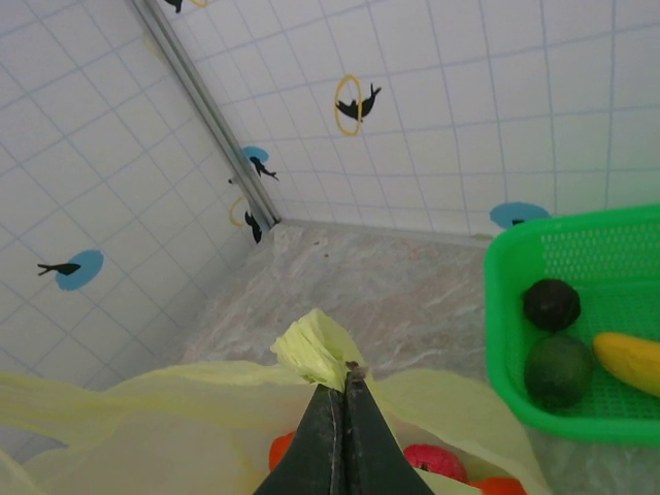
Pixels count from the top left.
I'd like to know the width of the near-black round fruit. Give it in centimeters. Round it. 6 centimeters.
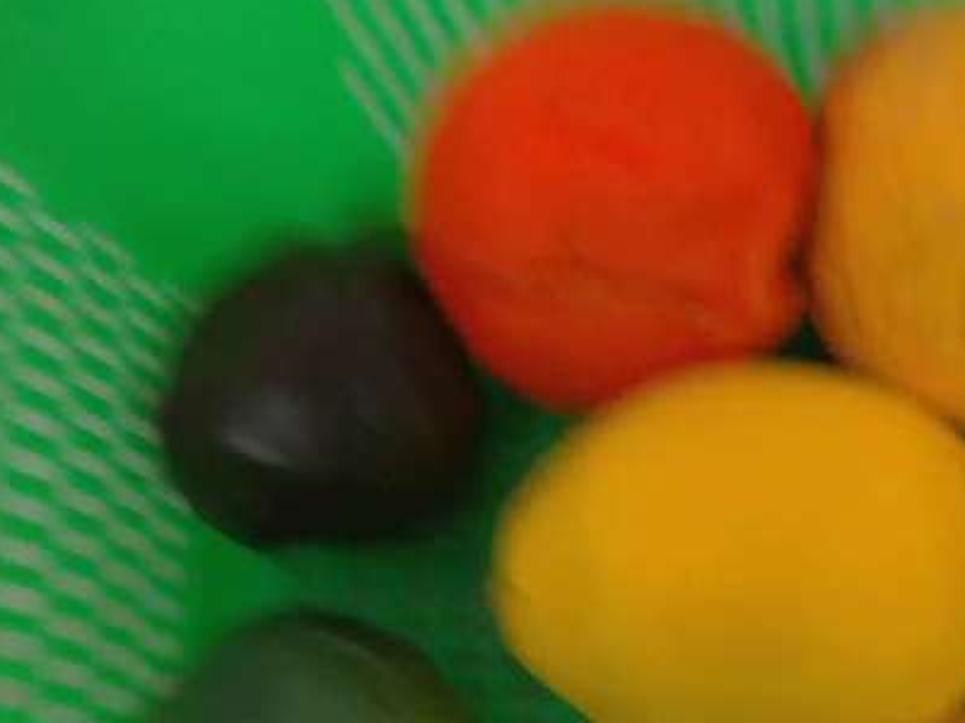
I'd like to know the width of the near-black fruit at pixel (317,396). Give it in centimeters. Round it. 5 centimeters.
